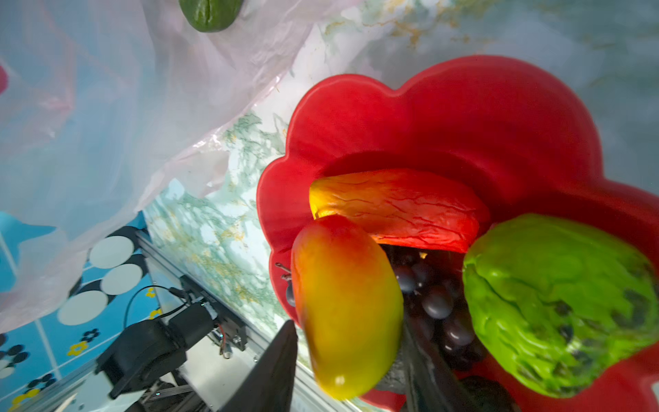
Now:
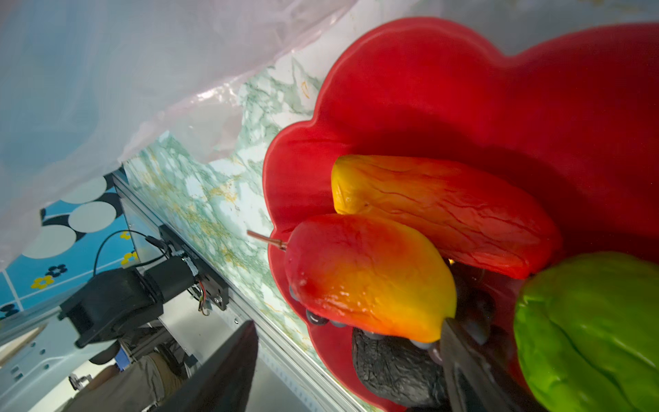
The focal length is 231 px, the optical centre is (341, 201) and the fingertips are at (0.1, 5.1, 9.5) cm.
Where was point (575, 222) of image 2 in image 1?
[498, 198]
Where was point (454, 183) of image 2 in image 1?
[398, 183]
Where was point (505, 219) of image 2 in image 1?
[435, 203]
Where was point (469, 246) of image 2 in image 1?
[415, 231]
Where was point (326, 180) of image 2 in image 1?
[307, 202]
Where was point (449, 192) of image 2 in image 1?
[393, 191]
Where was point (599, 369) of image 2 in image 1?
[506, 301]
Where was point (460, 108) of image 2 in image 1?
[389, 128]
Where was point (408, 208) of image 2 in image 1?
[365, 209]
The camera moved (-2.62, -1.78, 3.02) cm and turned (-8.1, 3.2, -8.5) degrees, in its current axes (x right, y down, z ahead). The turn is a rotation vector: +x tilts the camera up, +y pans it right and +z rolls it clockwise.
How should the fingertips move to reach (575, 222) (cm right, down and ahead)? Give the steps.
Match in image 1: (498, 198)
Lens distortion: small
With the camera's turn undone = (498, 198) rotated by (8.1, -3.2, 8.5) degrees = (482, 188)
Shift in x = 482 - 575 = -93 px
Pixels from centre = 482 - 341 = 141 px
Depth = (focal length × move right - pixels from centre × move ahead) / shift = (231 × (-2.62) - 141 × 3.02) / (-93) = (-605.22 - 425.82) / (-93) = -1031.04 / (-93) = 11.1 cm
Right of the camera = (x - centre x) × depth / focal length = (575 - 341) × 11.1 / 231 = 11.2 cm
Down from the camera = (y - centre y) × depth / focal length = (222 - 201) × 11.1 / 231 = 1.0 cm
Offset = (right, down, depth) - fingertips = (11.2, 1.0, 11.1) - (0.1, 5.1, 9.5) = (11.1, -4.1, 1.6) cm
Between the fingers? no
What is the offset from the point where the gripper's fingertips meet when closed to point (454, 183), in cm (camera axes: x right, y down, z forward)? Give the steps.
Match in image 1: (398, 183)
Lens distortion: small
With the camera's turn undone = (398, 183) rotated by (8.1, -3.2, 8.5) degrees = (390, 158)
Shift in x = 390 - 454 = -64 px
Pixels from centre = 390 - 341 = 49 px
Depth = (focal length × move right - pixels from centre × move ahead) / shift = (231 × (-2.62) - 49 × 3.02) / (-64) = (-605.22 - 147.98) / (-64) = -753.2 / (-64) = 11.8 cm
Right of the camera = (x - centre x) × depth / focal length = (454 - 341) × 11.8 / 231 = 5.8 cm
Down from the camera = (y - centre y) × depth / focal length = (183 - 201) × 11.8 / 231 = -0.9 cm
Offset = (right, down, depth) - fingertips = (5.8, -0.9, 11.8) - (0.1, 5.1, 9.5) = (5.7, -6.0, 2.3) cm
Between the fingers? no
